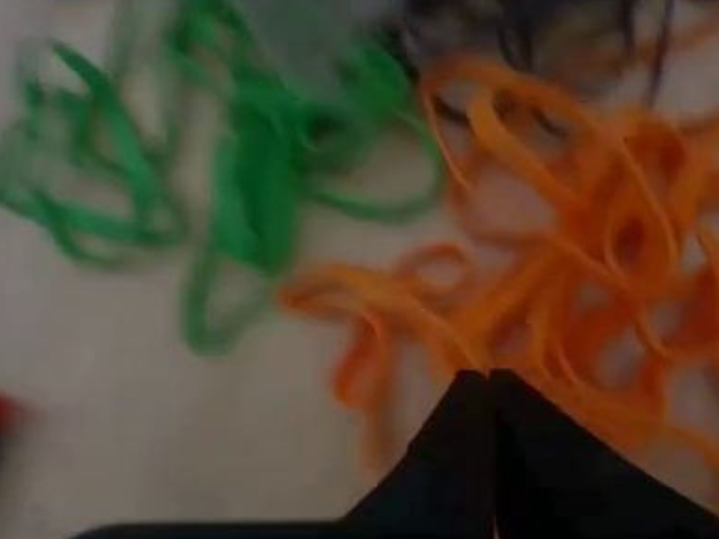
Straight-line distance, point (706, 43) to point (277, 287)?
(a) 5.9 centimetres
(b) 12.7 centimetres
b
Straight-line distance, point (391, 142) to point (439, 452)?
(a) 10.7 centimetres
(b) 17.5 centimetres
a
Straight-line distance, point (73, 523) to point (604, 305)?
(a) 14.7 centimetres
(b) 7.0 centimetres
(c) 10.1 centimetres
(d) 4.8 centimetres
a
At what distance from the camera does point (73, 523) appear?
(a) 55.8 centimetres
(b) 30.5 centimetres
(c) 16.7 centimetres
c
